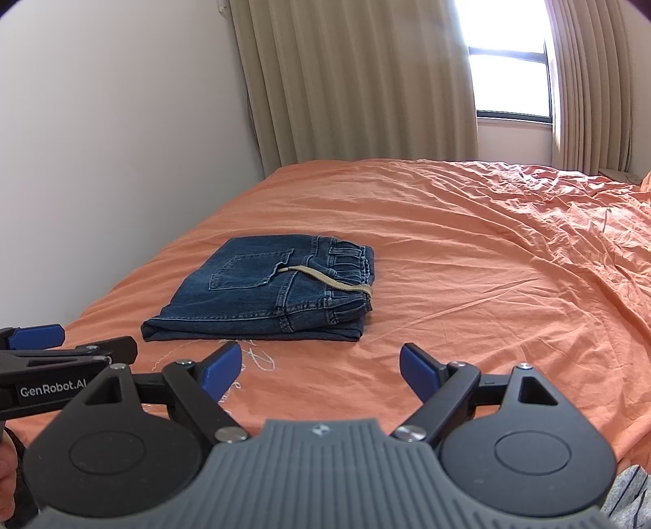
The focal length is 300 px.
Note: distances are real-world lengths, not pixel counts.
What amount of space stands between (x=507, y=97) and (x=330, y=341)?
190.8cm

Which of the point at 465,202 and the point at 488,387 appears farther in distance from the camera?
the point at 465,202

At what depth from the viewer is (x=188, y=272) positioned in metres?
0.585

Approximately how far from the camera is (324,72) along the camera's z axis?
1518 millimetres

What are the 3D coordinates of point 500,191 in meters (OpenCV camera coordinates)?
(0.542, -0.242, 0.776)

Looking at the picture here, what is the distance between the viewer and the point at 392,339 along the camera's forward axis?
0.380 m

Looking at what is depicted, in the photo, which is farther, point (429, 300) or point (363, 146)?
point (363, 146)

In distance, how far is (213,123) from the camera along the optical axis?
1.462 m

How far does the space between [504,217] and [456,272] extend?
0.851 ft

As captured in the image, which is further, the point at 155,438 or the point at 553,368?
the point at 553,368

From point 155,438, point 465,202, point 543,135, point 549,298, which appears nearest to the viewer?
point 155,438

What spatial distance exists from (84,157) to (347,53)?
144.9 cm

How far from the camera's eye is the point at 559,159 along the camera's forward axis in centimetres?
127.3

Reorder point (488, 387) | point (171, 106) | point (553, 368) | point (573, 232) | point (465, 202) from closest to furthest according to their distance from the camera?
point (488, 387)
point (553, 368)
point (573, 232)
point (465, 202)
point (171, 106)

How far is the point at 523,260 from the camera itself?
18.67 inches

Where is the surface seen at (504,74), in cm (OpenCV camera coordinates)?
(112.8, -120.9, 131.1)

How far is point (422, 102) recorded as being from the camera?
1.441 meters

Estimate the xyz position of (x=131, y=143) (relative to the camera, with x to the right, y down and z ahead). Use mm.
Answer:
(-780, -526, 993)

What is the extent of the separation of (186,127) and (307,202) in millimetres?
941

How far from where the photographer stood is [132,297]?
1.746ft

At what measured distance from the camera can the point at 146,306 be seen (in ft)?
1.651

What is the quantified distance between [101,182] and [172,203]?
39.9 centimetres

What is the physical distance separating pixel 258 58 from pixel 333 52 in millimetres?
495
